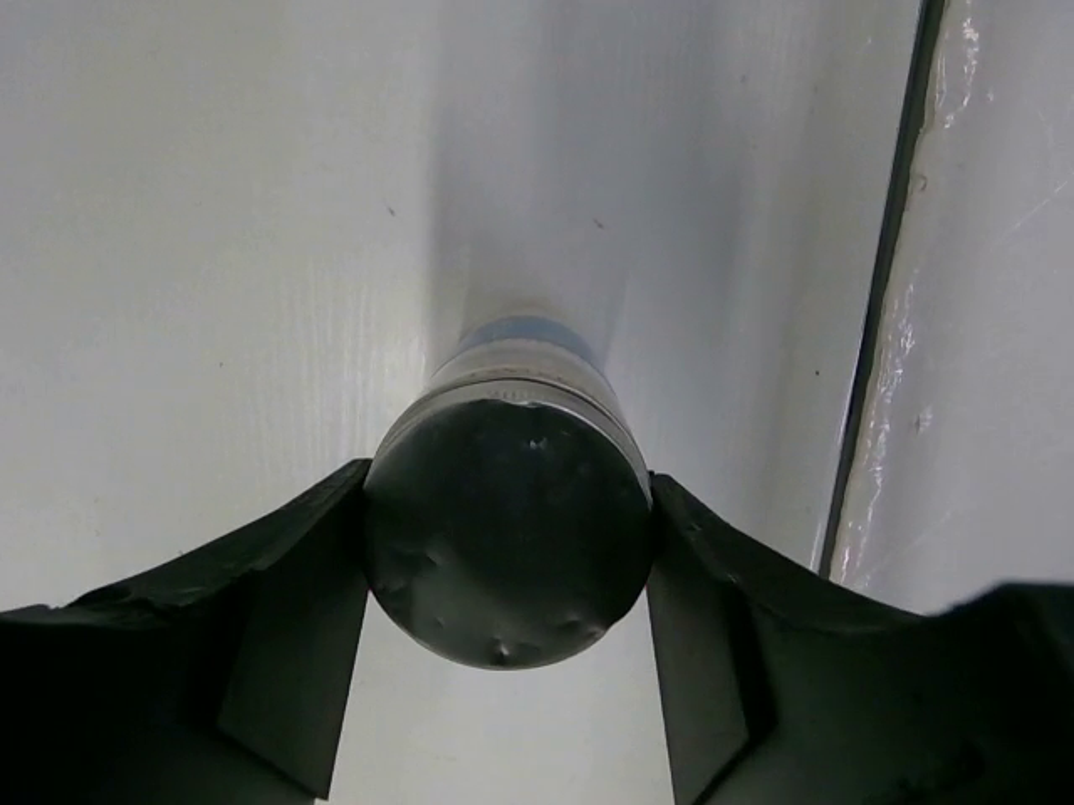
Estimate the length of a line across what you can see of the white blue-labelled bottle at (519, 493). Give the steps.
Real span ≈ 5.3 cm
Edges: (364, 493), (650, 493)
Span in the image = 650 - 364 = 286 px
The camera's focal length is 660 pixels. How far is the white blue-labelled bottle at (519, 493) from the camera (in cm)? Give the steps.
Distance = focal length * real span / span in the image = 660 * 5.3 / 286 = 12.2 cm
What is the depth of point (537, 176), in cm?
24.7
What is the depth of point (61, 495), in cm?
27.7
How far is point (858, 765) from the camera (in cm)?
5.5
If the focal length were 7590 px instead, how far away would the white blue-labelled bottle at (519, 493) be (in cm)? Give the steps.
Distance = focal length * real span / span in the image = 7590 * 5.3 / 286 = 140.7 cm
